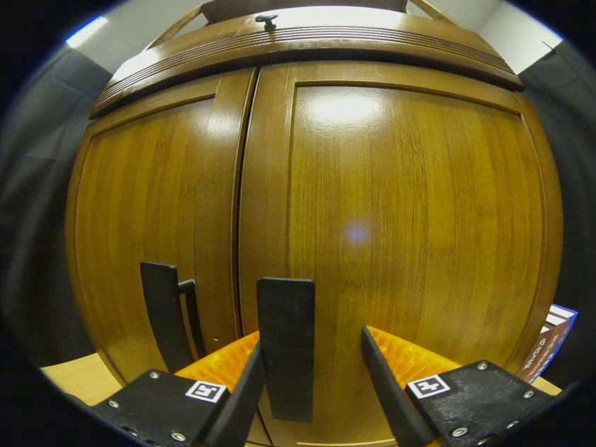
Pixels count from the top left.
Guess how far the spot at pixel (294, 314) is from the lens. (Unit: mm) Number only.

114

What's the distance between the spot at pixel (294, 314) and the spot at pixel (204, 301), in mm? Number only.

87

If I'm looking through this camera, how far away is the spot at pixel (194, 89), in mm? Number only.

173

